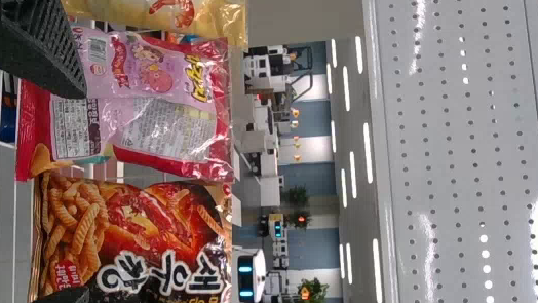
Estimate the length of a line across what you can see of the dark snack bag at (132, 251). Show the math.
Real size ≈ 19.6 cm
Endpoints: (35, 245), (230, 257)
Apparent size = √((230 - 35)² + (257 - 245)²) = 195 px
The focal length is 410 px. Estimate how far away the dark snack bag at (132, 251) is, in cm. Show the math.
Distance = focal length × real size / apparent size = 410 × 19.6 / 195 = 41.2 cm
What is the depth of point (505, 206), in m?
0.425
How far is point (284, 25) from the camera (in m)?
2.242
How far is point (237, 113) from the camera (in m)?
6.691
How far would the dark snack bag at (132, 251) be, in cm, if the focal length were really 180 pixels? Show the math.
Distance = focal length × real size / apparent size = 180 × 19.6 / 195 = 18.1 cm
